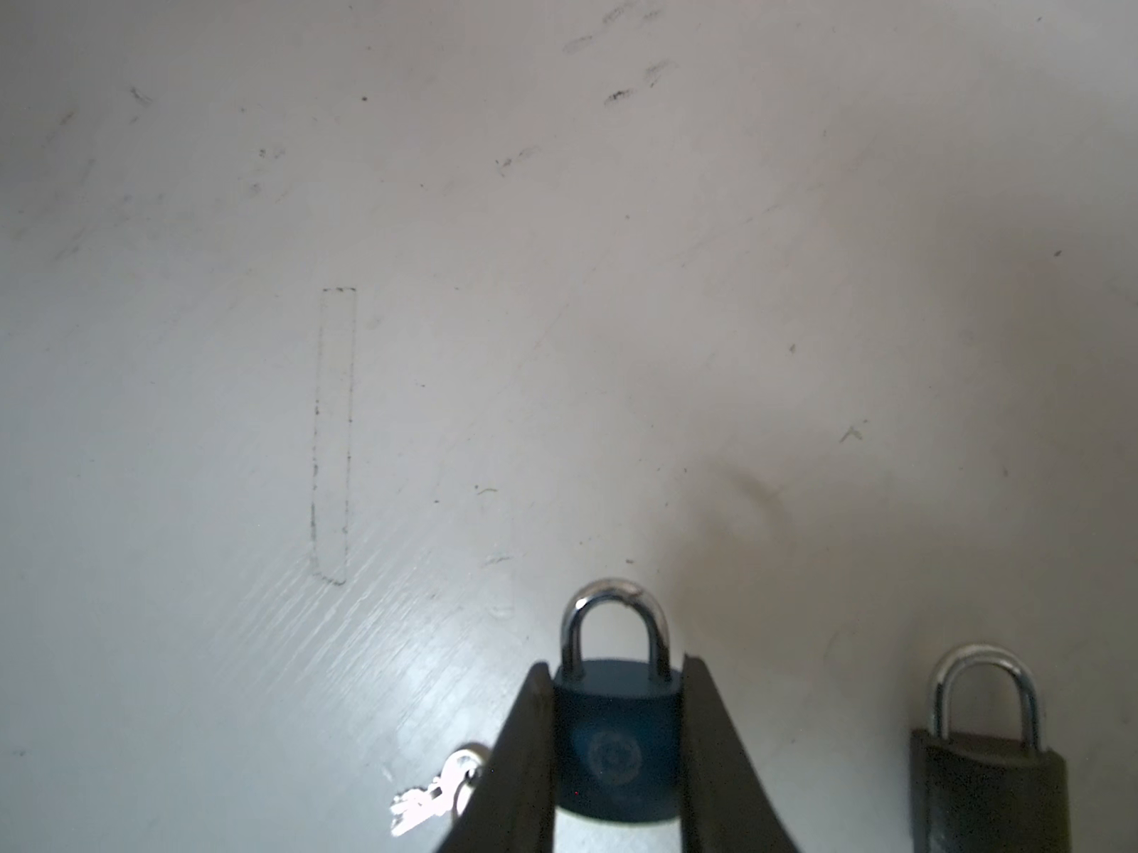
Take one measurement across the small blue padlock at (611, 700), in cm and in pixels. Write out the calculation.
Actual size ≈ 2.1 cm
Endpoints: (555, 700), (679, 700)
Size in the image = 679 - 555 = 124 px
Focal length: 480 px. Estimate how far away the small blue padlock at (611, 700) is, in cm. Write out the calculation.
Distance = focal length * actual size / size in the image = 480 * 2.1 / 124 = 8.1 cm
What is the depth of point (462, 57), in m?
0.170
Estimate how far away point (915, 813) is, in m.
0.122
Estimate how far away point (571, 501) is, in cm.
14.3
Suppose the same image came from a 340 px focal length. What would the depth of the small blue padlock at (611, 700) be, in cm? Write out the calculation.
Distance = focal length * actual size / size in the image = 340 * 2.1 / 124 = 5.8 cm
